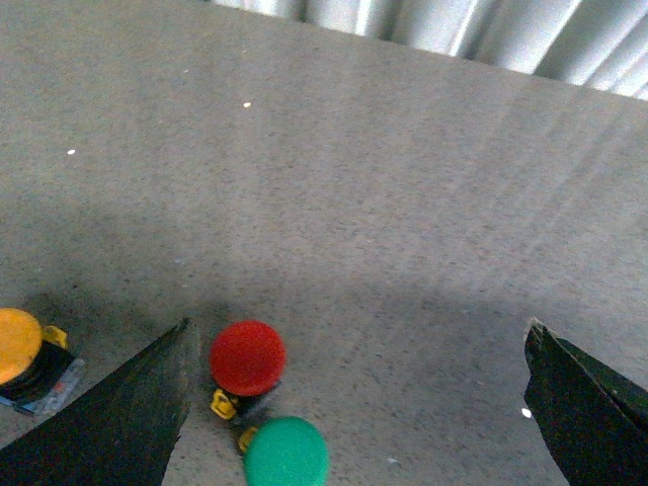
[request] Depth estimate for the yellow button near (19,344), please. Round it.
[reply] 18 centimetres
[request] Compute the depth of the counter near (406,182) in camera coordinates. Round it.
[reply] 39 centimetres
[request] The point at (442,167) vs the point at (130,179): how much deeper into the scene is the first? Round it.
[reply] 8 centimetres
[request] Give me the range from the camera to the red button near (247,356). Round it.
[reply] 20 centimetres
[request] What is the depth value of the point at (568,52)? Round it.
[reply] 56 centimetres
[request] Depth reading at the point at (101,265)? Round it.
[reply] 29 centimetres
